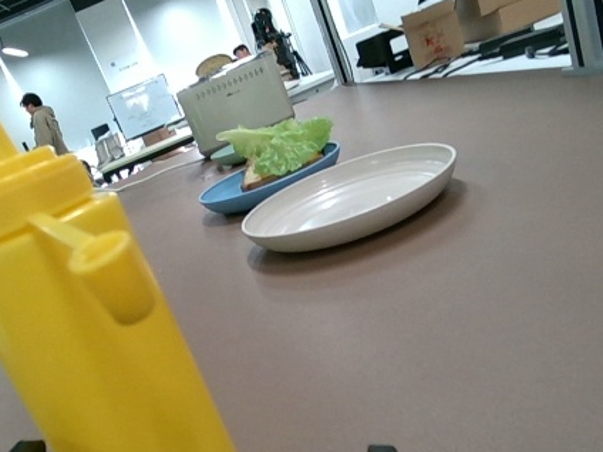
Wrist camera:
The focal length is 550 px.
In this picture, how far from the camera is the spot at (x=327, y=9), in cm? 183.1cm
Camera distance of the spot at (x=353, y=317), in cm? 32.5cm
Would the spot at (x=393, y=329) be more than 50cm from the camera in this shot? No
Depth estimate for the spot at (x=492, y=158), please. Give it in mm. 526mm
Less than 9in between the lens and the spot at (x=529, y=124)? No
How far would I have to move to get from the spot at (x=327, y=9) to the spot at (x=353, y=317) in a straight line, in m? 1.685m
